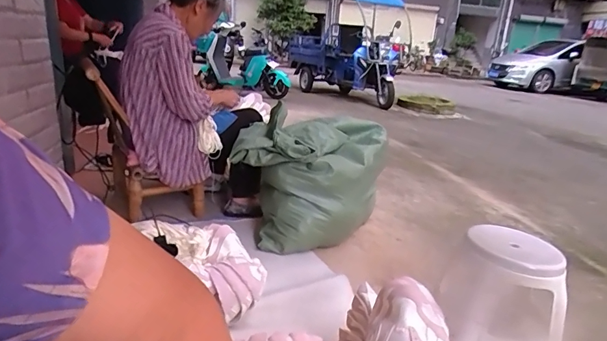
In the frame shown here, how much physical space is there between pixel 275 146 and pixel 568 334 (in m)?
1.088

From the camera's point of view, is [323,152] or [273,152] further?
[323,152]

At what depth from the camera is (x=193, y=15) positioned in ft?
4.890

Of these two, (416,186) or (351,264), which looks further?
(416,186)

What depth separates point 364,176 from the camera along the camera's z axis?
1.545m

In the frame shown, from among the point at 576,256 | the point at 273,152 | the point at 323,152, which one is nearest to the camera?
the point at 273,152

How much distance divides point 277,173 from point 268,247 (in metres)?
0.286

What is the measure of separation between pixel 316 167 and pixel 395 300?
696 mm

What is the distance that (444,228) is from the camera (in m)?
1.824

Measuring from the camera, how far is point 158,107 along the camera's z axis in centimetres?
144.3

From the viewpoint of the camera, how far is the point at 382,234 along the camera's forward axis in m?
1.829

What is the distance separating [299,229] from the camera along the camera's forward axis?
4.794 feet

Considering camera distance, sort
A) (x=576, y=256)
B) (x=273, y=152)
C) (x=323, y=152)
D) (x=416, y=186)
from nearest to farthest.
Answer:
(x=273, y=152) → (x=323, y=152) → (x=576, y=256) → (x=416, y=186)

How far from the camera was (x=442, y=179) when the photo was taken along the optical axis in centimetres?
275.2

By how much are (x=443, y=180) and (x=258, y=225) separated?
1541mm

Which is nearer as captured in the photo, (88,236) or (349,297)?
(88,236)

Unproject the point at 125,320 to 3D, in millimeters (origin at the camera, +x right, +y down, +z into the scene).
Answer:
(-86, 72, 198)

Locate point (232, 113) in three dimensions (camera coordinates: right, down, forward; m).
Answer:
(-0.276, -0.220, 1.609)

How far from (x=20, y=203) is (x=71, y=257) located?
0.031 metres

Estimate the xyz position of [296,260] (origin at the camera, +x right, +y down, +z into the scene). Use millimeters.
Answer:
(-24, 328, 1494)

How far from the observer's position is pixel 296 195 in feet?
4.776

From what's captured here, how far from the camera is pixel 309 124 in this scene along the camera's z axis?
5.196 ft

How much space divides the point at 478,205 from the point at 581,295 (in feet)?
2.765
